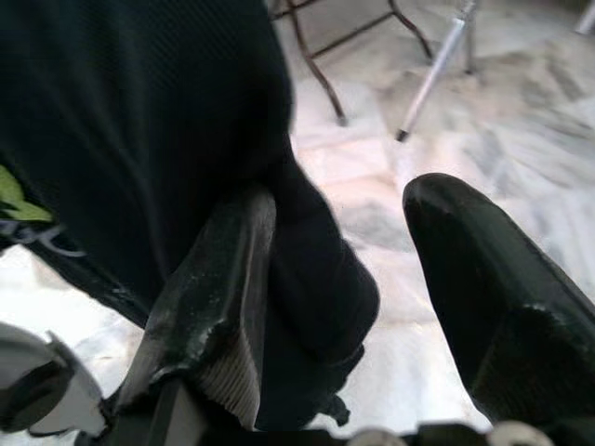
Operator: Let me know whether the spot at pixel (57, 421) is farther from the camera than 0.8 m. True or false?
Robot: false
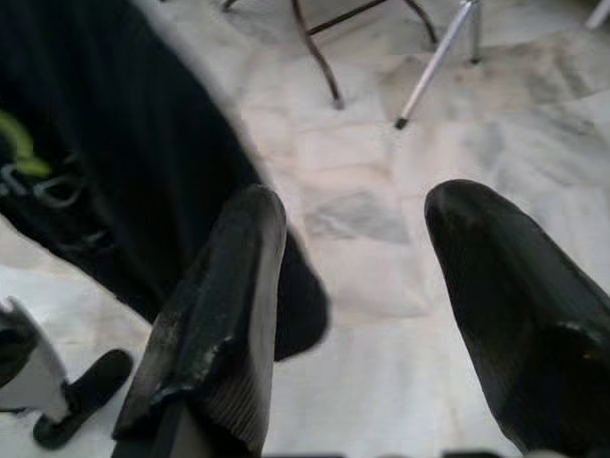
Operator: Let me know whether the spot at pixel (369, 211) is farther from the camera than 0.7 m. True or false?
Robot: true
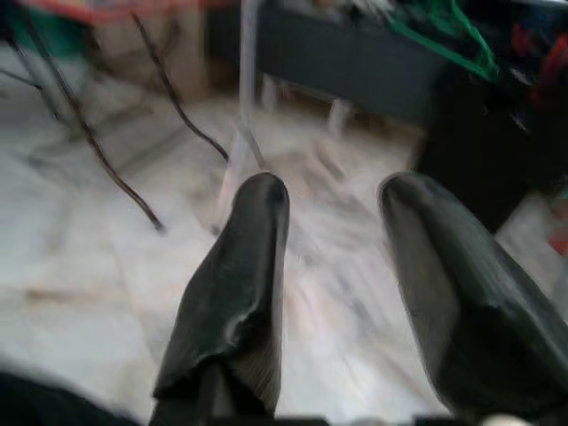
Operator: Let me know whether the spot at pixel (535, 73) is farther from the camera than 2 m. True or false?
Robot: false
